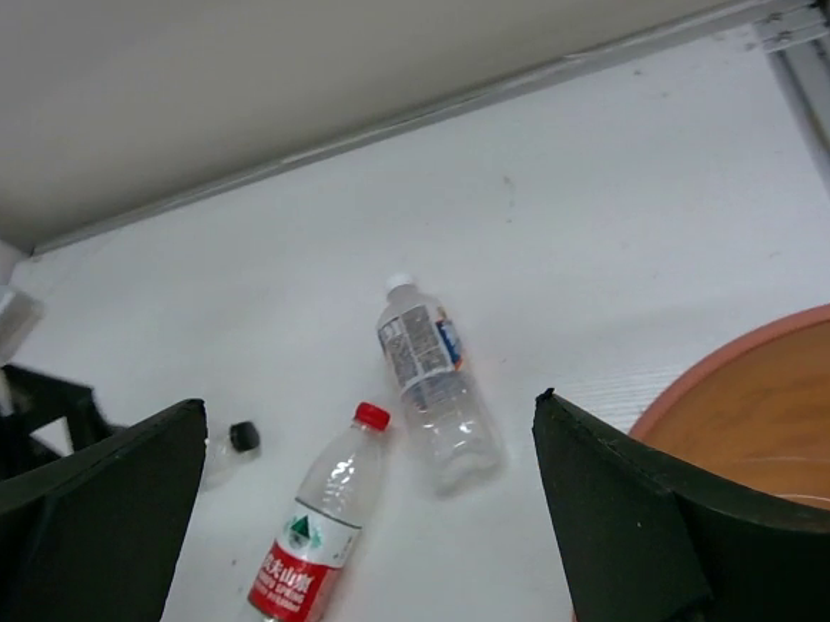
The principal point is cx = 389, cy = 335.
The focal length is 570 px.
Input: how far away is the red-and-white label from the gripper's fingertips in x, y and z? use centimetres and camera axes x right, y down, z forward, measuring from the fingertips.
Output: (-6.1, 15.9, 29.7)
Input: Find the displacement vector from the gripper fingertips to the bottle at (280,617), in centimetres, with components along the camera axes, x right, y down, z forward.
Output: (-8.0, 20.1, 28.8)
